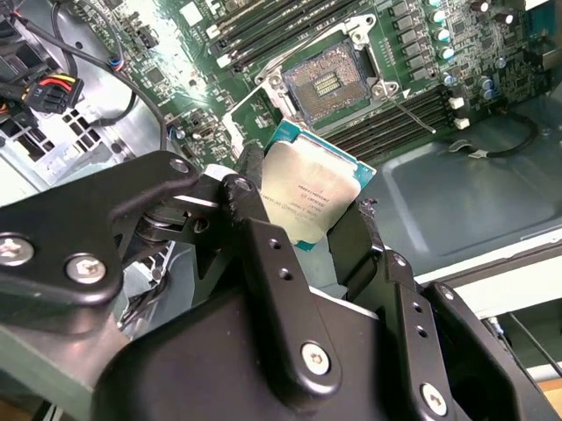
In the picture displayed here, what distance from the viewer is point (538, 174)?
0.233 meters

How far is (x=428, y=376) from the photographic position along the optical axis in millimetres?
72

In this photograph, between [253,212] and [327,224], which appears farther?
[327,224]

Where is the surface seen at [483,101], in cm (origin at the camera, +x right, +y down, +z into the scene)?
(17.2, -9.1, 29.0)

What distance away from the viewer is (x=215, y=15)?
0.258 meters

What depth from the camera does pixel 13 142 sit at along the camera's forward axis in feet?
0.786

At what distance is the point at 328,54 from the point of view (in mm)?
270

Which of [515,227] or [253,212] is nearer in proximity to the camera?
[253,212]

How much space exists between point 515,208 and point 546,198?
18 millimetres

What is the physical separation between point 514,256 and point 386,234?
0.083 metres

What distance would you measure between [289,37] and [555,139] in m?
0.206

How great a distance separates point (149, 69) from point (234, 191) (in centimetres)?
22.6

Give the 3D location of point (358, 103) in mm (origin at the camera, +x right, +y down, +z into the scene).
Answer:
(67, -89, 293)

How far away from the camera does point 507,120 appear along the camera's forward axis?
0.283 metres

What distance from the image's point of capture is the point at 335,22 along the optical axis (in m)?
0.254

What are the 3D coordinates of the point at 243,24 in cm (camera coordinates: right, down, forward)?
(-2.7, -13.9, 25.9)

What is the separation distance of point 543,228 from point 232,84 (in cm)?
24.1

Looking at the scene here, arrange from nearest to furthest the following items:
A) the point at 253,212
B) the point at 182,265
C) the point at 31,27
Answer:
the point at 253,212 → the point at 31,27 → the point at 182,265

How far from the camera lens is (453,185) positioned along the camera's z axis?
10.51 inches

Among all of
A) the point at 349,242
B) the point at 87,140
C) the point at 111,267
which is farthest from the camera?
the point at 87,140

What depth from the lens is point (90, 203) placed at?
2.91 inches

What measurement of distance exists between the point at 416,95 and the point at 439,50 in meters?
0.037
